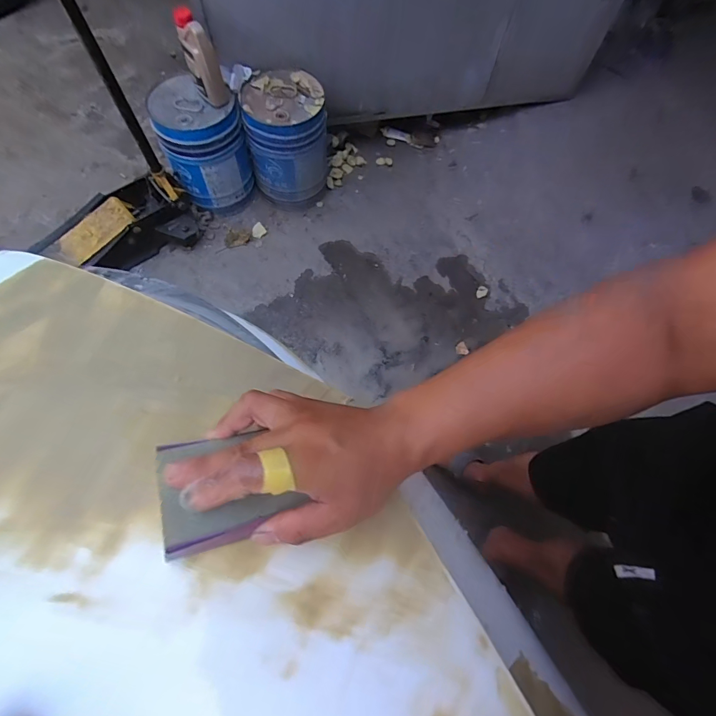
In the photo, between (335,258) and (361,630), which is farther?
(335,258)

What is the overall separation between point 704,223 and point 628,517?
4.781 ft

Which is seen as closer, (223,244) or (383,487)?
(383,487)

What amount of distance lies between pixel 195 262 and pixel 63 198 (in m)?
0.591

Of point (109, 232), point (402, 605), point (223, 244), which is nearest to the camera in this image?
point (402, 605)

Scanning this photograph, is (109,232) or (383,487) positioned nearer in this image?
(383,487)

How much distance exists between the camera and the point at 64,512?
0.251m

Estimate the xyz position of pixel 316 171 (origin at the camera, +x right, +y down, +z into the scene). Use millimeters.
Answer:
(-142, -640, 1352)

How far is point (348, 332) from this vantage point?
4.150 feet

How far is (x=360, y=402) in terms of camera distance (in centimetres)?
115.3

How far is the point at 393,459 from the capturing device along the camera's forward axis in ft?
0.844

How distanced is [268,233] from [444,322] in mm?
691

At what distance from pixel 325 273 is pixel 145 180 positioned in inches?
25.98

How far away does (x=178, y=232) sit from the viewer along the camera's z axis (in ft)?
4.290

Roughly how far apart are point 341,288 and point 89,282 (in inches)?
38.03

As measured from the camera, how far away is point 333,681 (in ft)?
0.772

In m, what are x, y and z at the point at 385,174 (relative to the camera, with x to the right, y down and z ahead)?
(0.107, -0.726, 1.555)

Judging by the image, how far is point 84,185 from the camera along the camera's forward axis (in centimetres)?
147.7

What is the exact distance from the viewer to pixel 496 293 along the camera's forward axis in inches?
53.38

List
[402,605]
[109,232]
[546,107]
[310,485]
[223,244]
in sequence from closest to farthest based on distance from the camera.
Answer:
1. [310,485]
2. [402,605]
3. [109,232]
4. [223,244]
5. [546,107]

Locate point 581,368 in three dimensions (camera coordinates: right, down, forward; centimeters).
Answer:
(14.5, 0.7, 25.6)

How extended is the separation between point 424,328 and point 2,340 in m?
1.102

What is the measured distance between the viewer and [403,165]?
156.0 centimetres
